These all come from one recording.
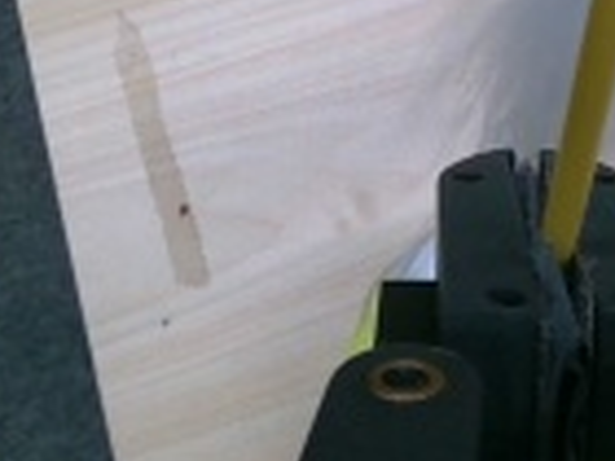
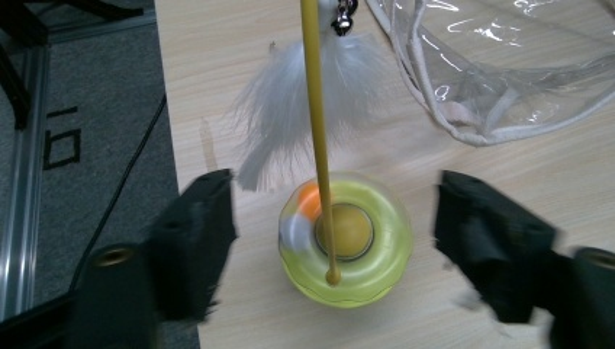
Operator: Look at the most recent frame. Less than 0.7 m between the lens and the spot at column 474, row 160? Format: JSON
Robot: {"estimate": true}
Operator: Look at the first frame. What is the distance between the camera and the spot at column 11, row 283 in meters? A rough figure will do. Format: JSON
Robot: {"estimate_m": 1.00}
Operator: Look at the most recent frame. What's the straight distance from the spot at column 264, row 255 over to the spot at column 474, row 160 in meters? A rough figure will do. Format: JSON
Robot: {"estimate_m": 0.20}
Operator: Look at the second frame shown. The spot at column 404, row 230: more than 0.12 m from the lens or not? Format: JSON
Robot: {"estimate": true}
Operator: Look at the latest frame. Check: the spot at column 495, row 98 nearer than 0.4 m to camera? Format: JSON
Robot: {"estimate": true}
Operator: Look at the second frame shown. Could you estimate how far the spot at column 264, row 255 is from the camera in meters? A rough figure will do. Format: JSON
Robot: {"estimate_m": 0.25}
